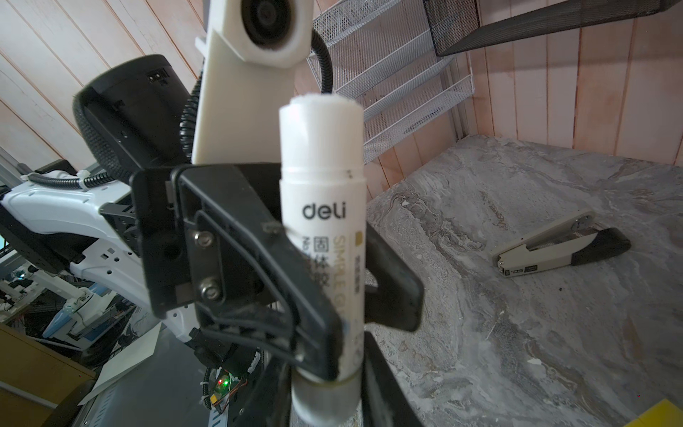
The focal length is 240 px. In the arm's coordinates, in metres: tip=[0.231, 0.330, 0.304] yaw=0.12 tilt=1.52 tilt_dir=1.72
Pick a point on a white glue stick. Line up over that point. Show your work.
White glue stick: at (323, 187)
Spot straight below the gripper: (322, 345)
Error right in the picture ≈ 0.030 m
Error up in the picture ≈ -0.002 m
Picture right, in the arm's axes = (cos(yaw), sin(yaw)) = (cos(0.12), sin(0.12)) = (0.993, 0.120)
Picture up, in the arm's axes = (-sin(yaw), cos(yaw)) = (-0.120, 0.993)
Move = error right * picture right + error up * picture up = 0.030 * (0.993, 0.120) + (-0.002) * (-0.120, 0.993) = (0.030, 0.002) m
Goal = tip + move = (0.231, 0.330) + (0.030, 0.002) = (0.261, 0.332) m
Length of the move = sqrt(0.030^2 + 0.002^2) = 0.030 m
Lined up before the move (within 0.02 m)? 0.030 >= 0.02, so no
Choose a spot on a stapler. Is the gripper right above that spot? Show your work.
Stapler: at (572, 241)
Spot straight below the gripper: (322, 345)
Error right in the picture ≈ 0.259 m
Error up in the picture ≈ 0.207 m
Picture right, in the arm's axes = (cos(yaw), sin(yaw)) = (cos(0.12), sin(0.12)) = (0.993, 0.120)
Picture up, in the arm's axes = (-sin(yaw), cos(yaw)) = (-0.120, 0.993)
Move = error right * picture right + error up * picture up = 0.259 * (0.993, 0.120) + 0.207 * (-0.120, 0.993) = (0.232, 0.237) m
Goal = tip + move = (0.231, 0.330) + (0.232, 0.237) = (0.463, 0.567) m
Length of the move = sqrt(0.232^2 + 0.237^2) = 0.332 m
Lined up (within 0.02 m)? 0.332 >= 0.02, so no
